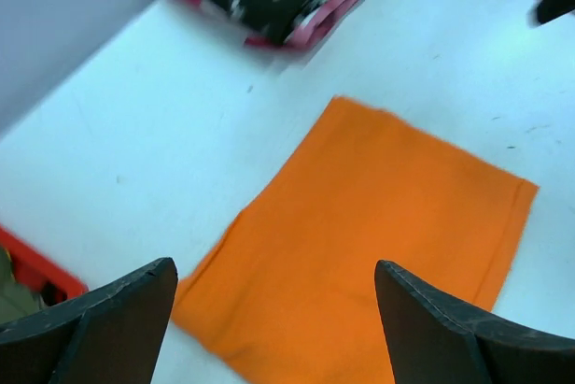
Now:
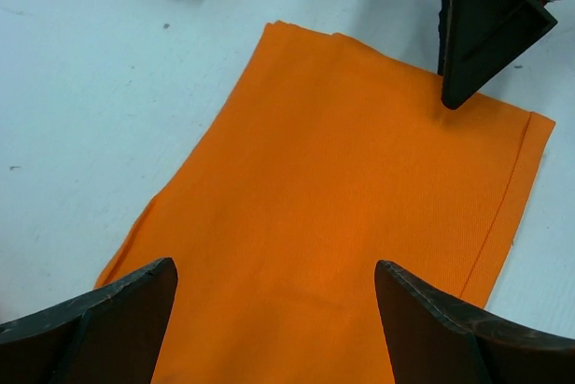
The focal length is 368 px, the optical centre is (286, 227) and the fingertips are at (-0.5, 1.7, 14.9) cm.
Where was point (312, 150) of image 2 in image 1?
[362, 190]
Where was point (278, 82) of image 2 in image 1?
[339, 139]
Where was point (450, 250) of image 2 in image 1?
[464, 270]
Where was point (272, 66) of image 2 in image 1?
[334, 127]
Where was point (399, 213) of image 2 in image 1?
[426, 240]
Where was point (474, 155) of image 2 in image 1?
[480, 205]
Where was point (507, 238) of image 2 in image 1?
[505, 266]
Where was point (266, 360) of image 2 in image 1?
[322, 343]
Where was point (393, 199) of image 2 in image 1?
[421, 230]
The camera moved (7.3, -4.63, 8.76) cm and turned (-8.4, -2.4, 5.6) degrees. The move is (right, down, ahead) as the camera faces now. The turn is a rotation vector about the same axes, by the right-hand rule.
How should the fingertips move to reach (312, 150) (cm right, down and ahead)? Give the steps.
Same point in image 1: (362, 190)
Lens distortion: small
Corrected for the turn = (362, 190) rotated by (8.4, 2.4, -5.6) degrees = (374, 125)
Disparity in x = 374 - 312 = 62 px
Pixels from centre = 374 - 286 = 88 px
Depth = (focal length * move right - pixels from centre * move ahead) / disparity = (368 * 7.3 - 88 * 8.76) / 62 = (2686.4 - 770.88) / 62 = 1915.52 / 62 = 30.9 cm
Right of the camera = (x - centre x) * depth / focal length = (312 - 286) * 30.9 / 368 = 2.2 cm
Down from the camera = (y - centre y) * depth / focal length = (150 - 227) * 30.9 / 368 = -6.5 cm
From the fingertips = (right, down, depth) - fingertips = (2.2, -6.5, 30.9) - (-0.5, 1.7, 14.9) = (2.7, -8.2, 16.0) cm
Between the fingers? no
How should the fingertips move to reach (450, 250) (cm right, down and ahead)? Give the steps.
Same point in image 1: (464, 270)
Lens distortion: small
Corrected for the turn = (464, 270) rotated by (8.4, 2.4, -5.6) degrees = (484, 198)
Disparity in y = 198 - 250 = -52 px
Pixels from centre = 198 - 227 = -29 px
Depth = (focal length * move down - pixels from centre * move ahead) / disparity = (368 * (-4.63) - (-29) * 8.76) / (-52) = (-1703.84 - (-254.04)) / (-52) = -1449.8 / (-52) = 27.9 cm
Right of the camera = (x - centre x) * depth / focal length = (450 - 286) * 27.9 / 368 = 12.4 cm
Down from the camera = (y - centre y) * depth / focal length = (250 - 227) * 27.9 / 368 = 1.7 cm
From the fingertips = (right, down, depth) - fingertips = (12.4, 1.7, 27.9) - (-0.5, 1.7, 14.9) = (12.9, 0.0, 13.0) cm
Between the fingers? no
